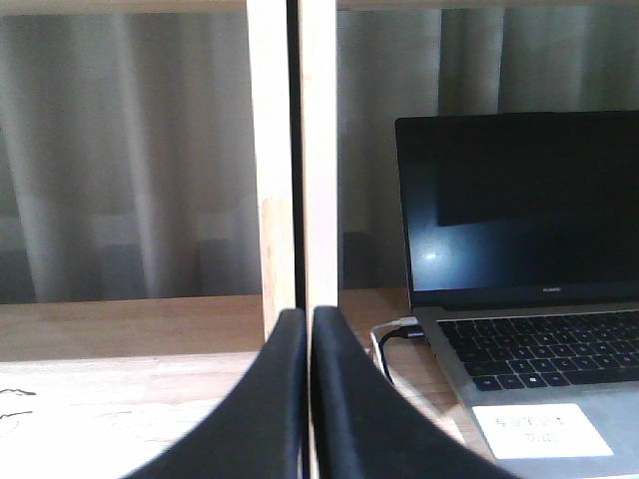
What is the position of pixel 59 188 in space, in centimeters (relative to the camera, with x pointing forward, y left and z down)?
(64.6, 32.3, -4.1)

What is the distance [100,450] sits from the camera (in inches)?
13.97

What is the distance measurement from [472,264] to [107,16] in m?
0.51

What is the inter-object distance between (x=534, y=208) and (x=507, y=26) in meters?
0.24

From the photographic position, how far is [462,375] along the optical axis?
41.5 centimetres

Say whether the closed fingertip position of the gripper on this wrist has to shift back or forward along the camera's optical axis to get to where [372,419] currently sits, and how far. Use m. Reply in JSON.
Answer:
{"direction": "back", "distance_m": 0.048}

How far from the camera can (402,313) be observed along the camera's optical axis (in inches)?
21.17

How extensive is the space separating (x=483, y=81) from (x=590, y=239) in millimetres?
231

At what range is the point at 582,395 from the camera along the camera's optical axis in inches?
15.26

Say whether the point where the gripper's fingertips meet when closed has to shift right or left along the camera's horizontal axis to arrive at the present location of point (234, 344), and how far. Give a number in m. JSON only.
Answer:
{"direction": "left", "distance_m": 0.074}

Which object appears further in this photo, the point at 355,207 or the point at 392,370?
the point at 355,207

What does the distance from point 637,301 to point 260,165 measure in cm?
50.9

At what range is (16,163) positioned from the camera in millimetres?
627

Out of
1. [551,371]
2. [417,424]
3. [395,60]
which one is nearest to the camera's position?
[417,424]

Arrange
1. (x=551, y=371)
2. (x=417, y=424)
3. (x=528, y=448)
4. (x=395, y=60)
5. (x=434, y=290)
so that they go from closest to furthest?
1. (x=417, y=424)
2. (x=528, y=448)
3. (x=551, y=371)
4. (x=434, y=290)
5. (x=395, y=60)

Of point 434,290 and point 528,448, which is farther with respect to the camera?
point 434,290

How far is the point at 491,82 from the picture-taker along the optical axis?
0.62 metres

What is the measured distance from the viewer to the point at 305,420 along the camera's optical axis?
4.38 inches

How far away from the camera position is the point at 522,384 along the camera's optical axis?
402mm

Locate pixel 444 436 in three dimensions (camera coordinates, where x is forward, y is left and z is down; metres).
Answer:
(0.069, -0.019, 0.030)

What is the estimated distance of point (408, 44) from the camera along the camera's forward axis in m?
0.62

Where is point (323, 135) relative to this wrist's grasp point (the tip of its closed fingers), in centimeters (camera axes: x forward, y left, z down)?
(7.8, -0.6, -6.4)

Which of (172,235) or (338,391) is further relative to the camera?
(172,235)

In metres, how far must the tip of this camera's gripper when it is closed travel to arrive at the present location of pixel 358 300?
0.46

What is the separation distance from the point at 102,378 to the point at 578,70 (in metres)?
0.65

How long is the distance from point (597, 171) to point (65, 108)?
631 mm

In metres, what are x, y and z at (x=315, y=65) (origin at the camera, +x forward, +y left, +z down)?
(0.198, -0.003, -0.062)
